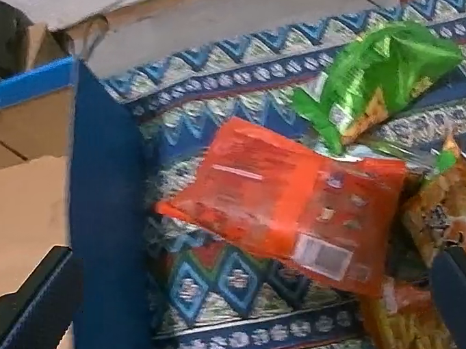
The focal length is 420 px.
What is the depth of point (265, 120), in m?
0.34
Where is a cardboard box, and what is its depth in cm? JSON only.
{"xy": [1, 174], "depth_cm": 36.8}
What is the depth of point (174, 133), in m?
0.34
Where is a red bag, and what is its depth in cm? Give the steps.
Position in the image: (293, 205)
Edge pixels: (195, 179), (388, 229)
Span in the image = sqrt((388 - 195)^2 + (229 - 179)^2) = 199 px
Real span: about 13.1 cm
Depth = focal length * real span / span in the image = 420 * 13.1 / 199 = 27.6 cm
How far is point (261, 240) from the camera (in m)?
0.25
